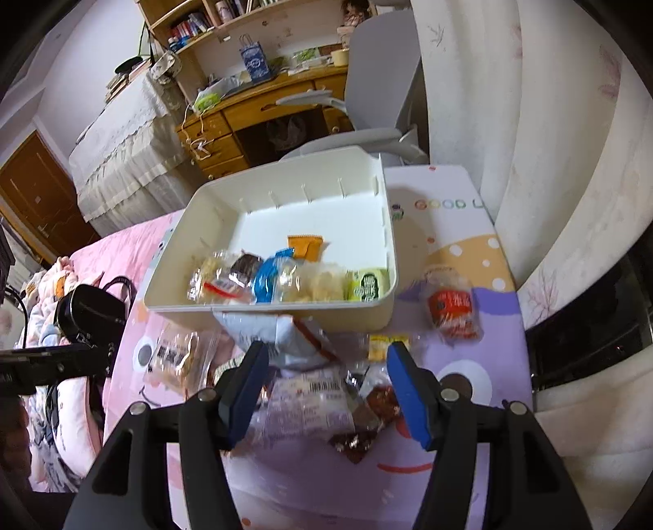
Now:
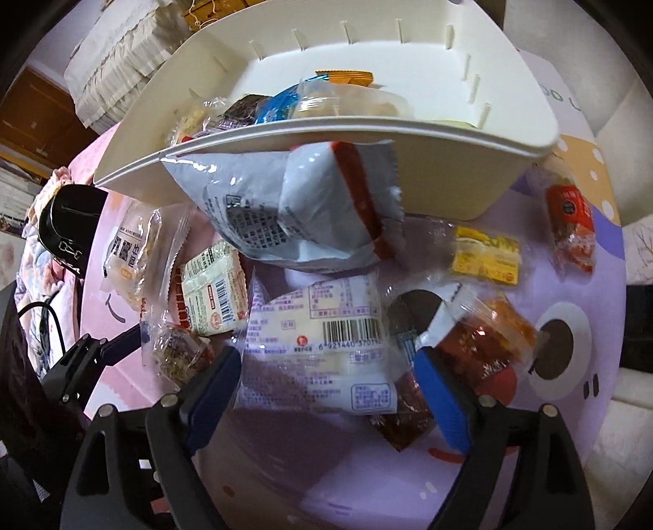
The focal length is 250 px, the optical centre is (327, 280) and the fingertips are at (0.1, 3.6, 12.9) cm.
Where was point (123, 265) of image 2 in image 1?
[171, 366]
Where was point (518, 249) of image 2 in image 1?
[408, 340]
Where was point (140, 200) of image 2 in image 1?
[176, 323]
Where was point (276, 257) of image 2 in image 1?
[275, 363]
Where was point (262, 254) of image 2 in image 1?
[268, 361]
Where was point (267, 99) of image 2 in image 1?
[259, 262]
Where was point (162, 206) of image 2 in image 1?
[197, 331]
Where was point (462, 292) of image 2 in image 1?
[374, 371]
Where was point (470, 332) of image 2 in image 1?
[383, 390]
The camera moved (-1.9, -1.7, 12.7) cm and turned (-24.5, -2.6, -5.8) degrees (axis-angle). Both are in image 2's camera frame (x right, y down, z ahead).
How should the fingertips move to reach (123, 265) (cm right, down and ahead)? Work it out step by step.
Same point in image 1: (171, 366)
Lens distortion: too large to triangulate
Estimated depth ~ 15.9 cm
Right of the camera ~ -17.2 cm
Down from the camera ~ -1.3 cm
From the fingertips = (right, down, depth) - fingertips = (-17.2, -1.3, 15.9) - (0.1, 3.6, 12.9) = (-17.3, -4.9, 3.0) cm
Between the fingers? no
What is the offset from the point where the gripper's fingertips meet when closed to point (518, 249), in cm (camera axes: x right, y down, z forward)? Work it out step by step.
Same point in image 1: (408, 340)
Lens distortion: too large to triangulate
Estimated depth ~ 11.1 cm
Right of the camera ~ 10.9 cm
Down from the camera ~ -1.8 cm
From the fingertips = (right, down, depth) - fingertips = (10.9, -1.8, 11.1) - (0.1, 3.6, 12.9) = (10.8, -5.4, -1.8) cm
Between the fingers? no
